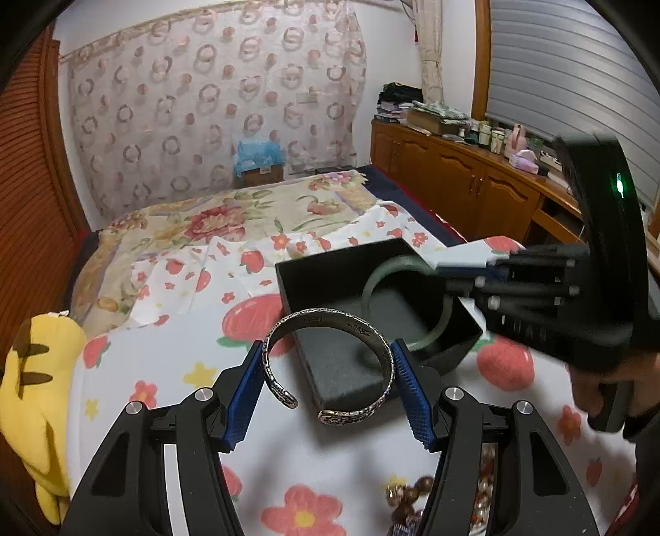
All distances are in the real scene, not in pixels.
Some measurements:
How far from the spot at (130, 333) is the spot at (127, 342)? 1.3cm
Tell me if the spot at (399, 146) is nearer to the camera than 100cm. no
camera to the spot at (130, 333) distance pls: 21.9cm
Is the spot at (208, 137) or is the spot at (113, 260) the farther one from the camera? the spot at (208, 137)
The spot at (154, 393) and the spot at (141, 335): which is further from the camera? the spot at (141, 335)
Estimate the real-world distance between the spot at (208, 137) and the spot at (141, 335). 180.4cm
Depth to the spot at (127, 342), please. 20.9cm
